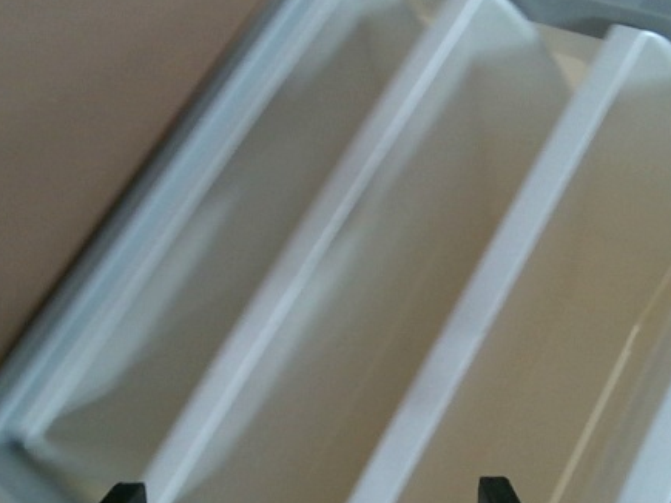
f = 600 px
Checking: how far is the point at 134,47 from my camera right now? 23.4 cm.
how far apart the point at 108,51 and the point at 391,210 12.2 cm.
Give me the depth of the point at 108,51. 22.5 cm.
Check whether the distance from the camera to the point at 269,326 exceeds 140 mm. Yep.
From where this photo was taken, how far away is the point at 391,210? 24.3 cm.
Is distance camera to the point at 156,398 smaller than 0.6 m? Yep.
